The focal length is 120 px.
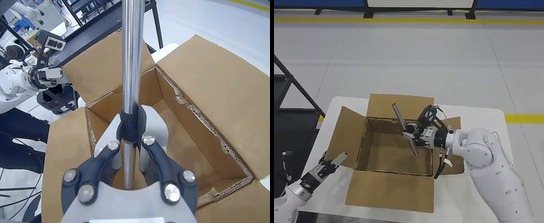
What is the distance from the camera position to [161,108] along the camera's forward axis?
416 mm

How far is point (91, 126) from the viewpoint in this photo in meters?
0.291

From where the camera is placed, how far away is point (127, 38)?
0.087 m

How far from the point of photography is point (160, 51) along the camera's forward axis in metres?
0.574

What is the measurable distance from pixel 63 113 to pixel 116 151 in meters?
1.729

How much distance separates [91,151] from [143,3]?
0.847 ft

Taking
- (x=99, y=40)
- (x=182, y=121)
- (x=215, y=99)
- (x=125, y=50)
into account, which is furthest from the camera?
(x=99, y=40)

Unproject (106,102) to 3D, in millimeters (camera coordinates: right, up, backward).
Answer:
(-89, 22, -348)

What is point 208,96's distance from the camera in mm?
216

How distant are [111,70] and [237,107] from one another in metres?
0.299

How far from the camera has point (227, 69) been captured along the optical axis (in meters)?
0.217

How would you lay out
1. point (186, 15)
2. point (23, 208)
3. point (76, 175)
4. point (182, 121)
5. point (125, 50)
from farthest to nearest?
point (186, 15) → point (23, 208) → point (182, 121) → point (125, 50) → point (76, 175)

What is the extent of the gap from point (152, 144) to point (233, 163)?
0.636 ft

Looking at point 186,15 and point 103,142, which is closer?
point 103,142

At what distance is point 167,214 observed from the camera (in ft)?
0.176

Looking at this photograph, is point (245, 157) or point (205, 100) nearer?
point (245, 157)

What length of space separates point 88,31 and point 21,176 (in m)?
1.634

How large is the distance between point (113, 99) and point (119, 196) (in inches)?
12.07

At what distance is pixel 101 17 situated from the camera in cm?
74.2

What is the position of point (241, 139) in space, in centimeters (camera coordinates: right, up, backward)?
(16.0, -4.4, -16.7)

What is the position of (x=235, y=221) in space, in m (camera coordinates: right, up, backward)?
(0.123, -0.134, -0.127)

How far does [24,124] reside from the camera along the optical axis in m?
0.637

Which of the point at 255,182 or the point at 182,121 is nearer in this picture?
the point at 255,182
